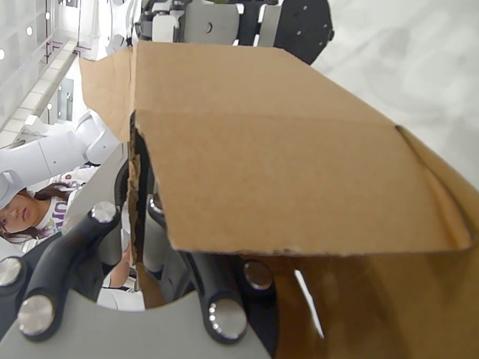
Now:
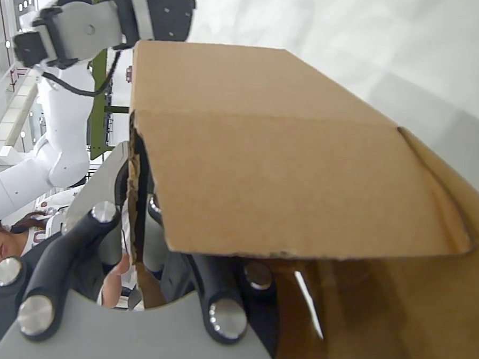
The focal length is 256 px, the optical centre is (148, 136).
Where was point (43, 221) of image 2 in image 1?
[66, 193]
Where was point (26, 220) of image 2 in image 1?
[50, 189]
